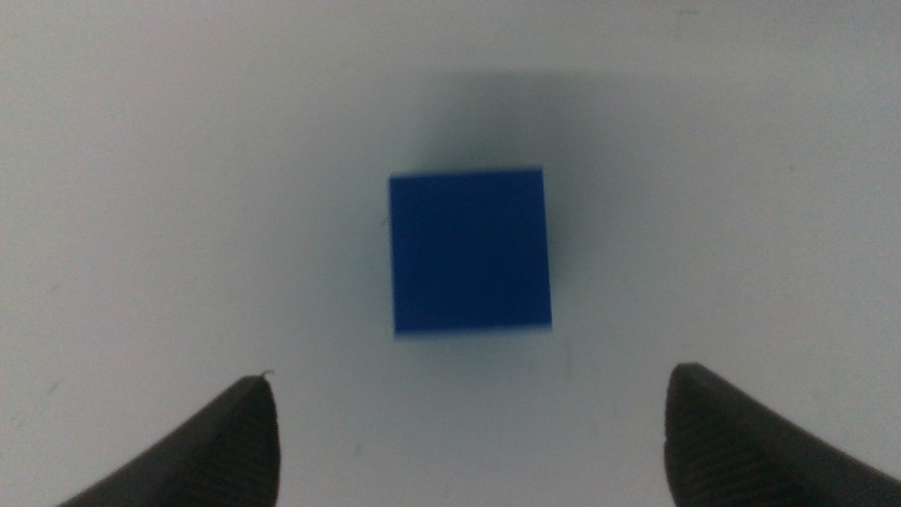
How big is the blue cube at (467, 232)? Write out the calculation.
Actual size: about 5.0 cm
Opposite edges: (464, 172), (473, 329)
Apparent size = sqrt((473 - 464)^2 + (329 - 172)^2) = 157 px
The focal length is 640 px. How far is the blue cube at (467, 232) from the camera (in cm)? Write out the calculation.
Distance from the camera = focal length * actual size / apparent size = 640 * 5.0 / 157 = 20.4 cm
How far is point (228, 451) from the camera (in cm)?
9.6
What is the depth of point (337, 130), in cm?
25.5
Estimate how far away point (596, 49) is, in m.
0.260
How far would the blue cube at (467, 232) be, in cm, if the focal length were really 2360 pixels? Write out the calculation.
Distance from the camera = focal length * actual size / apparent size = 2360 * 5.0 / 157 = 75.2 cm
